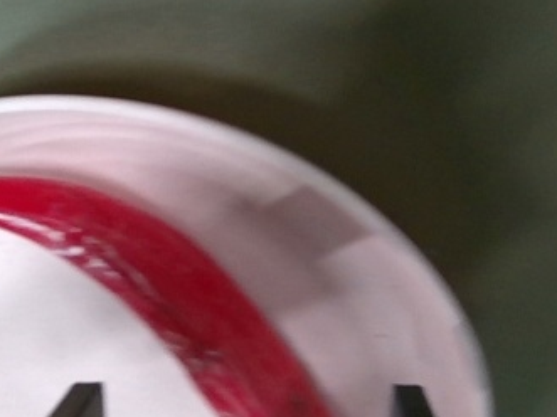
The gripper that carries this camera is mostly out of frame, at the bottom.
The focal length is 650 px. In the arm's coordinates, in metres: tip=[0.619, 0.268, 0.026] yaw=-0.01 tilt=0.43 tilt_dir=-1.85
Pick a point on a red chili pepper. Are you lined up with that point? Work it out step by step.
Red chili pepper: pixel (244, 369)
Going straight down, the gripper lands at: (248, 411)
Error right in the picture: about 0.000 m
Error up in the picture: about 0.015 m
Picture right, in the arm's axes = (cos(yaw), sin(yaw)) = (cos(-0.01), sin(-0.01)) = (1.000, -0.010)
Picture up, in the arm's axes = (-sin(yaw), cos(yaw)) = (0.010, 1.000)
Move = error right * picture right + error up * picture up = 0.000 * (1.000, -0.010) + 0.015 * (0.010, 1.000) = (0.000, 0.015) m
Goal = tip + move = (0.619, 0.268) + (0.000, 0.015) = (0.619, 0.283) m
Length of the move = sqrt(0.000^2 + 0.015^2) = 0.015 m
Lined up (within 0.02 m)? 0.015 < 0.02, so yes
